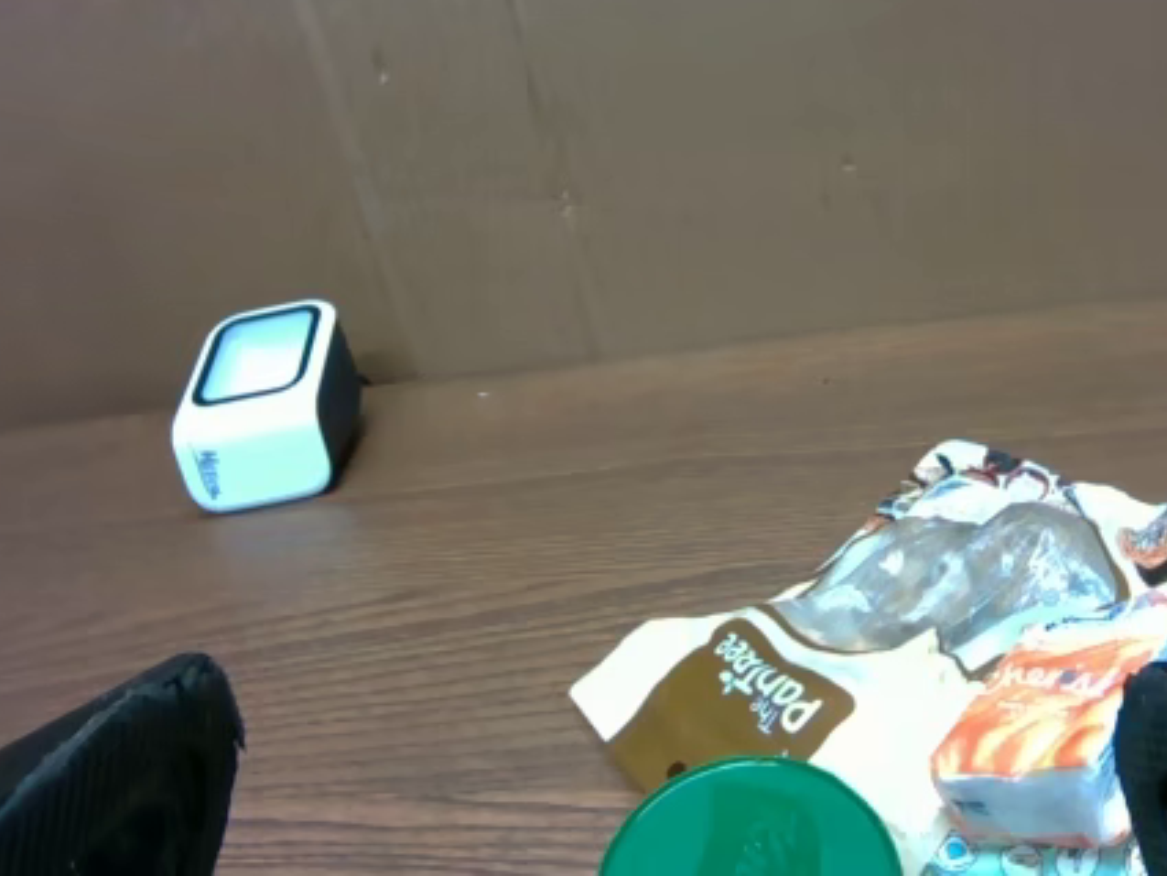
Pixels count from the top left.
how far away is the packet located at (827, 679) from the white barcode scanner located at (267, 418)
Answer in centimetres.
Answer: Around 38.4 centimetres, point to point.
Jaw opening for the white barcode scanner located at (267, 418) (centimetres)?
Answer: Something like 11.1 centimetres.
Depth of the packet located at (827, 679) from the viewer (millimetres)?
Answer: Depth: 292 millimetres.
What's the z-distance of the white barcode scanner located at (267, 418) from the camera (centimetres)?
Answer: 52.4 centimetres from the camera.
